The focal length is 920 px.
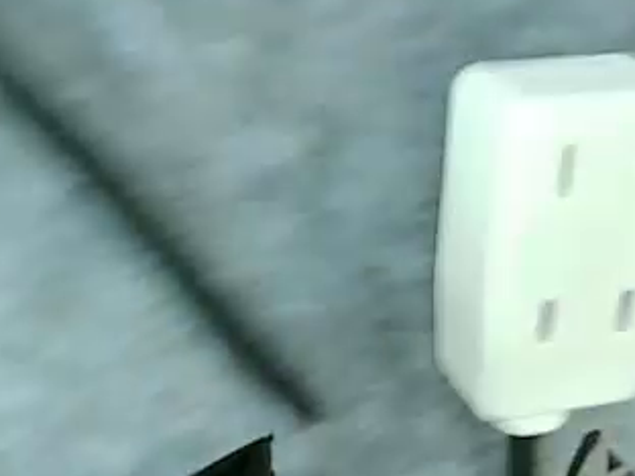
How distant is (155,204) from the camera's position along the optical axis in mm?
134

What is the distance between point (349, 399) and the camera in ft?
0.514

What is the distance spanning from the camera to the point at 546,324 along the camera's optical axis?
0.488 ft

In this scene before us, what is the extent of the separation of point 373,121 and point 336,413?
5.1 cm

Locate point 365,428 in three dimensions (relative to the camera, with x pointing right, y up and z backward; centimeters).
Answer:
(0.8, -3.3, -16.0)

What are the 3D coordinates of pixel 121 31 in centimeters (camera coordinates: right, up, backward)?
(-2.6, 2.7, -12.4)

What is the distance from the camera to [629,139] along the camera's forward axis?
0.456 feet

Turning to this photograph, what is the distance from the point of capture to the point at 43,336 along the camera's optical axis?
135 mm

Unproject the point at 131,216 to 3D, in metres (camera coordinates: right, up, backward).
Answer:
(-0.027, 0.003, -0.133)

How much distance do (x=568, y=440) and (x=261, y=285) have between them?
0.073 meters

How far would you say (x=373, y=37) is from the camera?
13.4 centimetres

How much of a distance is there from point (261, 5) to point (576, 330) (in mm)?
72

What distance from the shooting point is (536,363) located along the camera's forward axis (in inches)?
5.95

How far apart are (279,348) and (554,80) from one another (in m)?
0.058

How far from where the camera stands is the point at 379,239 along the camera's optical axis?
0.148m

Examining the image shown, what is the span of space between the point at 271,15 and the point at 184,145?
21 mm

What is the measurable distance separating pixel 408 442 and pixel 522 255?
0.043 metres

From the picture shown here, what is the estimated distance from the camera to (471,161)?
0.140 meters
